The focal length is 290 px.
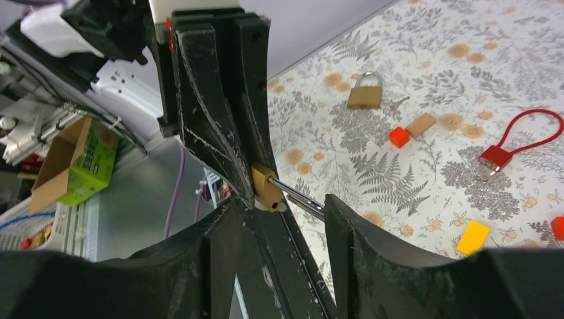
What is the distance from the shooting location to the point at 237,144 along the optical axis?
19.2cm

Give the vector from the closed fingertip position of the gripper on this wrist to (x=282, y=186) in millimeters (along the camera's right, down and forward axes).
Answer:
(-1, -2, 43)

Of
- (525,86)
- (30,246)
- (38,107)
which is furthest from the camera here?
(38,107)

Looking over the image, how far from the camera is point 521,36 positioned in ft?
1.803

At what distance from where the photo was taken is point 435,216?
0.449 metres

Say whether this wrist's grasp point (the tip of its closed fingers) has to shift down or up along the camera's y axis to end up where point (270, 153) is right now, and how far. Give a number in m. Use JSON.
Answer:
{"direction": "up", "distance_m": 0.025}

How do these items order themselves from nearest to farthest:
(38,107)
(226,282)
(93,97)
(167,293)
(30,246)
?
(167,293) → (226,282) → (93,97) → (30,246) → (38,107)

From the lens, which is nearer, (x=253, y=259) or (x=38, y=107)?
(x=253, y=259)

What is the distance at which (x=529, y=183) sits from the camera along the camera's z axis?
42.2 cm

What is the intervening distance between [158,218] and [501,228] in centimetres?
66.5

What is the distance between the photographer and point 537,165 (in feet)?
1.408

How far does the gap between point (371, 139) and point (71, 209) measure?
33.74 inches

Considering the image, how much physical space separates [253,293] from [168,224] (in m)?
0.274

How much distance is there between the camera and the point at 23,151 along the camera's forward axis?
1117 mm

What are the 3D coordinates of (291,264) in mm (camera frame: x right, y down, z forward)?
(12, 177, 498)

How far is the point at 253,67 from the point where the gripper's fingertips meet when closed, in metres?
0.095

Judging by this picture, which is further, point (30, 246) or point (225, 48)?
point (30, 246)

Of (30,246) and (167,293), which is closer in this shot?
(167,293)

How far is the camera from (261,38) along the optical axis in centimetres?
18.8

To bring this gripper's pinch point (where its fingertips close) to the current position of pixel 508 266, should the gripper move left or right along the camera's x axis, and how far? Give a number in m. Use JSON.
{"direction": "right", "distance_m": 0.026}

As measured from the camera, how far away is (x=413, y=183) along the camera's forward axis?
48.9cm

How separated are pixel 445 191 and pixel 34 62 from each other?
83.3 centimetres

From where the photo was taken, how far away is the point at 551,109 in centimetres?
46.1

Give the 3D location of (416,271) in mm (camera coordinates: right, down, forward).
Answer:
(20, 17, 44)

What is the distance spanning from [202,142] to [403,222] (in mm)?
373

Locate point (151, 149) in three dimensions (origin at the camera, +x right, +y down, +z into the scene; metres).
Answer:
(-0.384, -0.037, 0.824)

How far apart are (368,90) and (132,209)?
0.640 m
